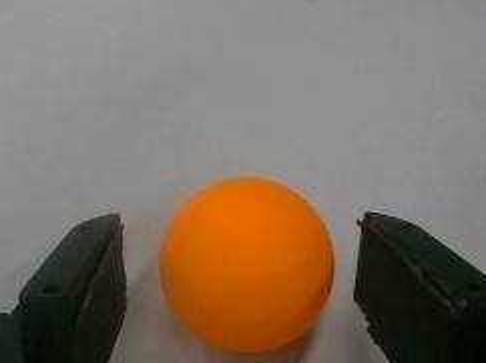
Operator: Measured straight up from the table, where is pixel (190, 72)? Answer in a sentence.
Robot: Relative to the table, the height of pixel (190, 72) is 0 mm.
